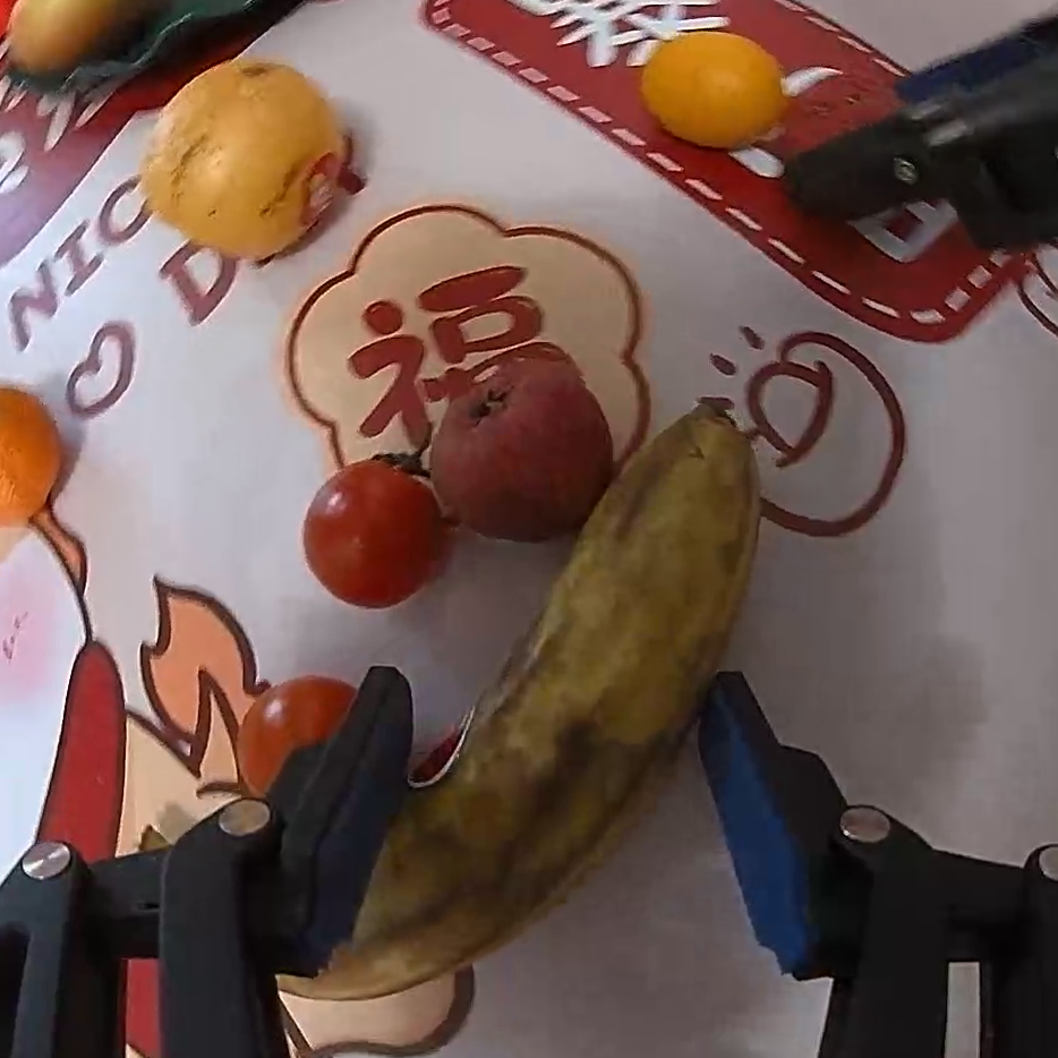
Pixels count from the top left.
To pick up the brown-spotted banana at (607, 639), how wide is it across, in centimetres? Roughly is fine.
3 cm
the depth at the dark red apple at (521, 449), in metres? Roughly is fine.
I'd estimate 0.12 m.
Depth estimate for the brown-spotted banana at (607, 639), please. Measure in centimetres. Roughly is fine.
Looks like 10 cm.
